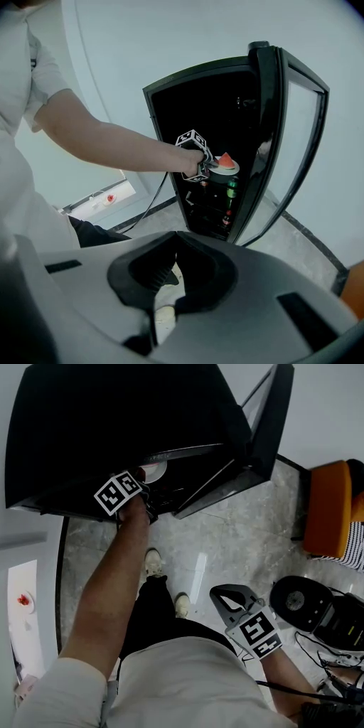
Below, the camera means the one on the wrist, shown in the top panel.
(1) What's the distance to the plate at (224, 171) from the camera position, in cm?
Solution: It's about 45.1 cm away.
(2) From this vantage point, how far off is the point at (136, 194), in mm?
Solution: Approximately 923 mm.
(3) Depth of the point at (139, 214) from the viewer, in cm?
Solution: About 107.5 cm from the camera.
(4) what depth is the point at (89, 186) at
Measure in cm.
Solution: Somewhere near 81.7 cm.
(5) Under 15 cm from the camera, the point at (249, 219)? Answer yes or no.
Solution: No.
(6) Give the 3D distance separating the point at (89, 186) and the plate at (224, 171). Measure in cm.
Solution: roughly 111.6 cm
